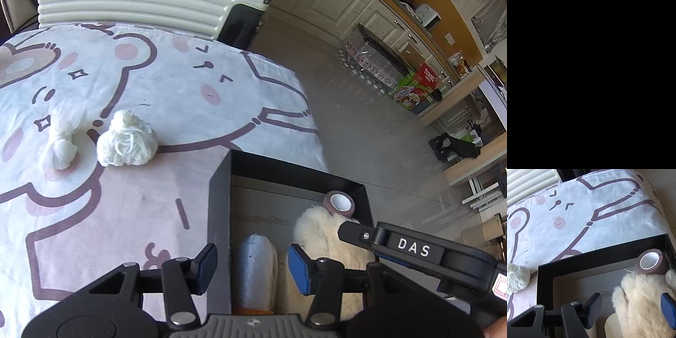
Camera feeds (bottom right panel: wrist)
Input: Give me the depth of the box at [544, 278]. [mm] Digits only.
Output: 262
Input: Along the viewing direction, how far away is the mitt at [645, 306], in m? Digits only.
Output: 0.172
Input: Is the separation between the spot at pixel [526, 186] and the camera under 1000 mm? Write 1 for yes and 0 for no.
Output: 1
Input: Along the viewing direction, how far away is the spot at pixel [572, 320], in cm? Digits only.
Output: 7.9
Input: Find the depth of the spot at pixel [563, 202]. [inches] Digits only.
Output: 17.1
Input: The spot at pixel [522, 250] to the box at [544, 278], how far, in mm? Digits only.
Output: 177
